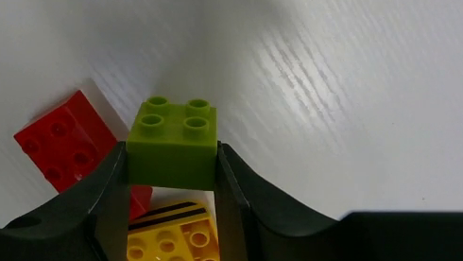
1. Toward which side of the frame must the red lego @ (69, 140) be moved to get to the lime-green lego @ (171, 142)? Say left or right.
Right
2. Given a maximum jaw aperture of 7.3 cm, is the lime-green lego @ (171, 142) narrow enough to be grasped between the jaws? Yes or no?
Yes
